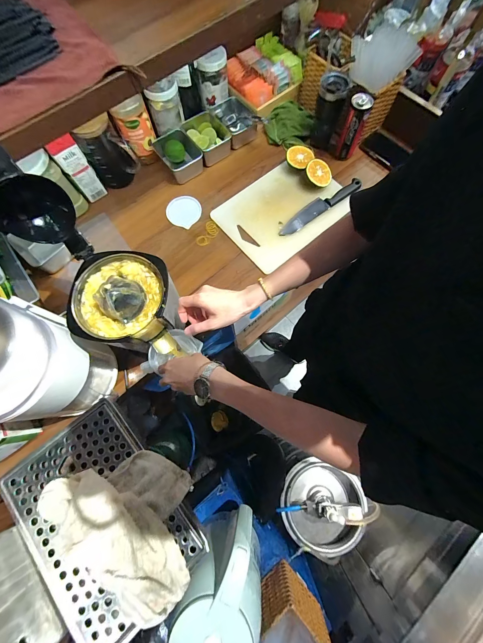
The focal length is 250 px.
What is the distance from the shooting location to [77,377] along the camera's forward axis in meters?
0.47

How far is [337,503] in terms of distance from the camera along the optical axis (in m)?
0.72

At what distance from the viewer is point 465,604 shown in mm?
475

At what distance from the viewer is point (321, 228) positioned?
68.6 cm

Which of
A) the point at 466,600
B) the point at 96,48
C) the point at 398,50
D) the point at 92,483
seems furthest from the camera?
the point at 398,50

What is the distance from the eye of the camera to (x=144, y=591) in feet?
0.89

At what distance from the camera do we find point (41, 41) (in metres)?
0.41

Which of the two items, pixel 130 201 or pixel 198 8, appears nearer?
pixel 198 8

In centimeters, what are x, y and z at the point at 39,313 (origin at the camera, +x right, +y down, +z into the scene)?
(-35.4, -1.3, 44.4)

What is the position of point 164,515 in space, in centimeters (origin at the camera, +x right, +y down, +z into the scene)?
(-9.5, 24.0, 31.4)

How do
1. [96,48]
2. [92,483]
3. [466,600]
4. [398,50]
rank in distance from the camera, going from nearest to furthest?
[92,483], [96,48], [466,600], [398,50]

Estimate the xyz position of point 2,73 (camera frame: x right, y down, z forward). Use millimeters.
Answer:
(-369, -383, 391)

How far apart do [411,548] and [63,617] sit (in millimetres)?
752

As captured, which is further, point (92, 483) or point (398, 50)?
point (398, 50)

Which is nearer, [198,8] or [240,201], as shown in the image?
[198,8]

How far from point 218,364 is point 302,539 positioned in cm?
66.2

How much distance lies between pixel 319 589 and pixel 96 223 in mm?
1187

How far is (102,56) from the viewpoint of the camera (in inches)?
16.18

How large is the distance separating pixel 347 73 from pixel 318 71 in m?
0.09

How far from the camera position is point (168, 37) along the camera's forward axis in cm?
42.7

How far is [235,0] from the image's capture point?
453mm

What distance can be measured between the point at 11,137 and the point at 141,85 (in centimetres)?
22.4

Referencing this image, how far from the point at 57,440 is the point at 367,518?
0.78 meters
